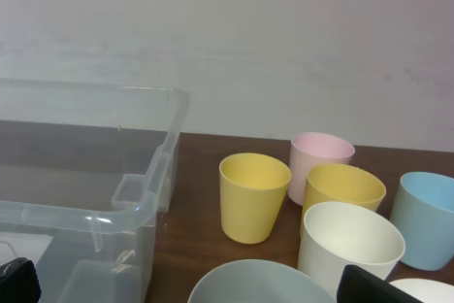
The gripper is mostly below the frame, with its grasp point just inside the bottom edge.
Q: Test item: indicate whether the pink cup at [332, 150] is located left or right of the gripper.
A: Right.
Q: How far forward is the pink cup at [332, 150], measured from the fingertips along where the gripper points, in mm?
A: 318mm.
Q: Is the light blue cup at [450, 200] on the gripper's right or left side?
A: Right.
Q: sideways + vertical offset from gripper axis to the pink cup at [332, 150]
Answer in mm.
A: 194mm right, 72mm down.
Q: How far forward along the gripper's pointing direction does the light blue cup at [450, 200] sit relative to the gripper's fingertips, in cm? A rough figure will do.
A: 22cm.
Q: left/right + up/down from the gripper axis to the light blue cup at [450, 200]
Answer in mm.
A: 279mm right, 90mm down.
